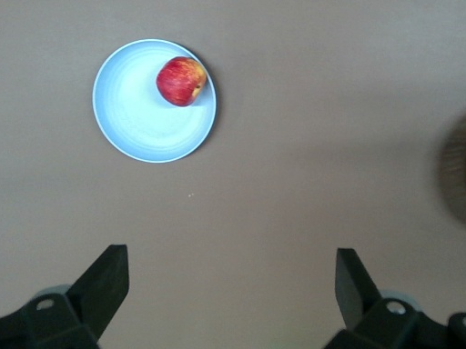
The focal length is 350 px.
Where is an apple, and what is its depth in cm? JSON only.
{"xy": [182, 78], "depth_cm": 51.2}
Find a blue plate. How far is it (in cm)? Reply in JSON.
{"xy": [152, 130], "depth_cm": 59.4}
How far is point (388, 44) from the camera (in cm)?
57.0
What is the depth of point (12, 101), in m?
0.59
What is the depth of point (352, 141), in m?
0.60
